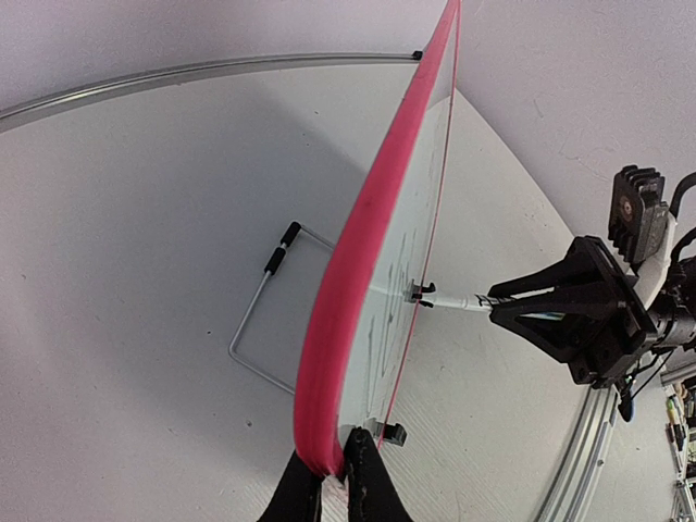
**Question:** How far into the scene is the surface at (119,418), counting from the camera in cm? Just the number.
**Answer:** 22.4

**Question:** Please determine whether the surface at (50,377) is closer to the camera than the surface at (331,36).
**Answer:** yes

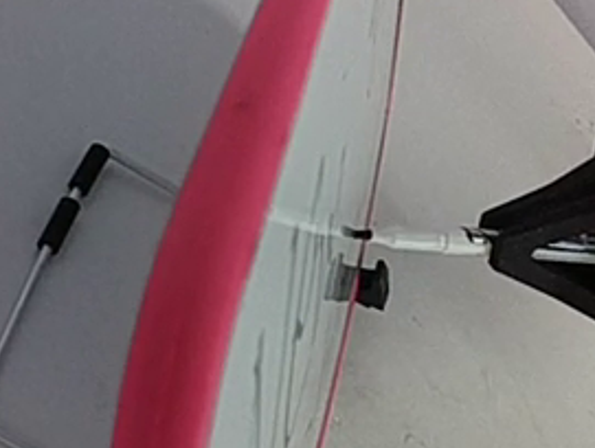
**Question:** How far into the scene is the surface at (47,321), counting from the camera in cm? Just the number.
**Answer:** 31.0

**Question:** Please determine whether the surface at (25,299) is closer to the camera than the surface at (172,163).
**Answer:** yes

